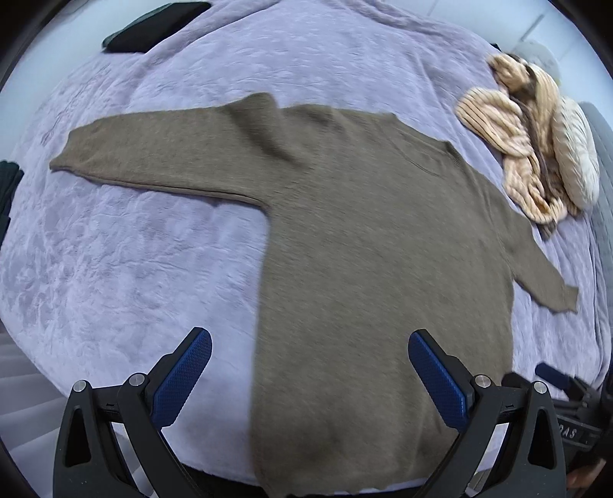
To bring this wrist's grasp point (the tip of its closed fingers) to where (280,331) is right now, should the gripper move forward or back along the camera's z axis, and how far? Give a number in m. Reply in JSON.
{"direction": "forward", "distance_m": 0.065}

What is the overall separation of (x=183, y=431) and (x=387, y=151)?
0.405 meters

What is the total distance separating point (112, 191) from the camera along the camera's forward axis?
20.2 centimetres

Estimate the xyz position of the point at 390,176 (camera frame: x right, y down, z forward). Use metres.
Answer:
(0.101, -0.104, 0.268)

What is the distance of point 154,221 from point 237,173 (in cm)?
10.5

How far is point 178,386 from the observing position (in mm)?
74

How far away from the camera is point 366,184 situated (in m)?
0.256

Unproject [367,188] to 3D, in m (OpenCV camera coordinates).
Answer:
(0.068, -0.083, 0.255)

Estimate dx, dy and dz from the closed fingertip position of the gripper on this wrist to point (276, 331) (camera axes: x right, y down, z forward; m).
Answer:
(-0.027, 0.026, 0.063)

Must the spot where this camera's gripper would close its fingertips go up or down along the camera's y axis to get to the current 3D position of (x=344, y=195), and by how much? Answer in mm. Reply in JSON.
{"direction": "up", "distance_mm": 104}

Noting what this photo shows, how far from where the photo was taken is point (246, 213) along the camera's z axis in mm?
236

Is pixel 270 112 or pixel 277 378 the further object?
pixel 270 112

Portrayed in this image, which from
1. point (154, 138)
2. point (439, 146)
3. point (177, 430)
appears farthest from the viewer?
point (439, 146)

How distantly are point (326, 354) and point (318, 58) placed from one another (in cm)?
48.6

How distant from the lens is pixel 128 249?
19.6 centimetres

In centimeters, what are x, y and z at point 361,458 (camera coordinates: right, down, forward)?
(5.2, 19.2, 16.5)

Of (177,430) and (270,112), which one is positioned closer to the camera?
(177,430)

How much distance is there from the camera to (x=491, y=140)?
37.9 centimetres

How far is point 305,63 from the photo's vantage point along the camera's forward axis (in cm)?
31.6

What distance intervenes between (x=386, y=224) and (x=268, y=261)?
5.19 inches

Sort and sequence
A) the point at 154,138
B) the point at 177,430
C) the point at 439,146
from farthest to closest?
1. the point at 439,146
2. the point at 154,138
3. the point at 177,430

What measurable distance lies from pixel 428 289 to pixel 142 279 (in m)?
0.303

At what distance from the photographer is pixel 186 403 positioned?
169mm

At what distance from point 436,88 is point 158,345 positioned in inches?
28.23

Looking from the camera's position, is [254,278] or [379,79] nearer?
[254,278]

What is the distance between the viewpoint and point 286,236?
22.3cm

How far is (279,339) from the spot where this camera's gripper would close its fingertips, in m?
0.074
